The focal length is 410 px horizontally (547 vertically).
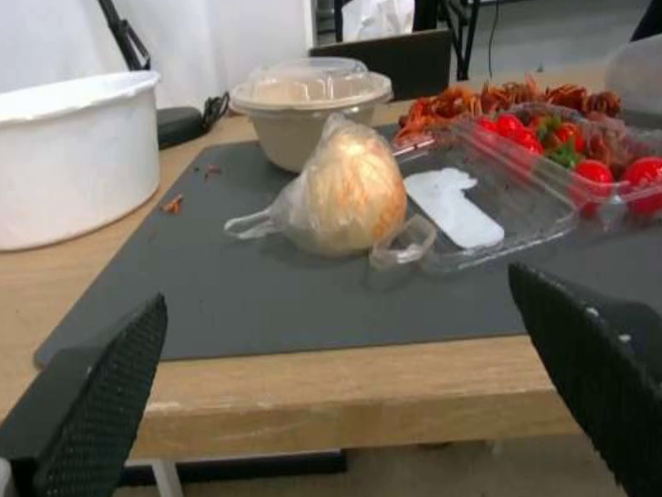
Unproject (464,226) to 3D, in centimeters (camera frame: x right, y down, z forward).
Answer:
(9.2, -1.1, 29.4)

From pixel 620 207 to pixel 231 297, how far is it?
25.3 cm

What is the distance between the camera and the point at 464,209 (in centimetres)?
31.4

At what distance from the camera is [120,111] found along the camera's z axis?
0.36m

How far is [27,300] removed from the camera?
28.7 cm

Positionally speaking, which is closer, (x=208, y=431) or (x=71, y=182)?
(x=208, y=431)

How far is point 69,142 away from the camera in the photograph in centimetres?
33.0

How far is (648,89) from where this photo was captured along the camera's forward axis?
458mm

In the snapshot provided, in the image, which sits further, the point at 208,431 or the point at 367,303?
the point at 367,303

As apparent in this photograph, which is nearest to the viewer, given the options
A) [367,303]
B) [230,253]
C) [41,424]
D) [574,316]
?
[41,424]

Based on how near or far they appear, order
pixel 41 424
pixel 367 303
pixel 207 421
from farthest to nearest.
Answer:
pixel 367 303, pixel 207 421, pixel 41 424

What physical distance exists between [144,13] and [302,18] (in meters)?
0.29

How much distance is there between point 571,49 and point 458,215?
9.502ft

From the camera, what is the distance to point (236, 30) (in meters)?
0.72

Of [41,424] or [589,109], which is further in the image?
[589,109]

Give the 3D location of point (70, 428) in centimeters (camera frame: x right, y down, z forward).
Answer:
(-4.6, 2.4, 6.9)

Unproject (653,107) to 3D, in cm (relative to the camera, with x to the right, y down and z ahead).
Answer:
(34.1, -11.2, 46.1)

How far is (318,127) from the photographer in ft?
1.22

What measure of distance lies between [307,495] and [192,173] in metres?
0.81

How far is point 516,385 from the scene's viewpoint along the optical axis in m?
0.18

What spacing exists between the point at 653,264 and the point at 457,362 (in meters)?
0.14

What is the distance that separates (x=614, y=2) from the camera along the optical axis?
2.59m

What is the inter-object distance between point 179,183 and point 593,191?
388mm
